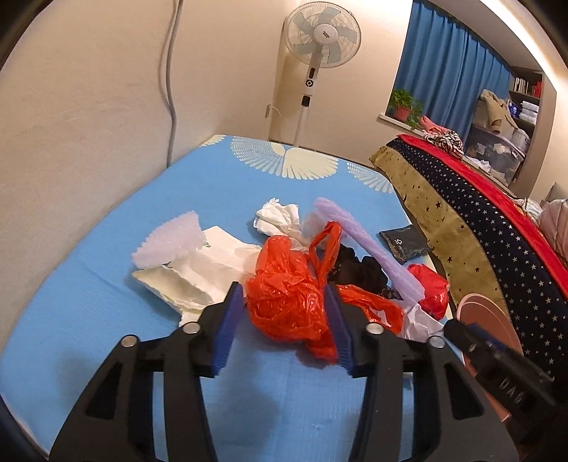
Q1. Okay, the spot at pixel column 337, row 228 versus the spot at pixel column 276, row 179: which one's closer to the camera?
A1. the spot at pixel column 337, row 228

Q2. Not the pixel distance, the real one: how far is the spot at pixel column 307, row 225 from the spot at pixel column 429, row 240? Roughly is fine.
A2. 21 inches

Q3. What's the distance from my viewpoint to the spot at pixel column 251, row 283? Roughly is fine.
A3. 6 inches

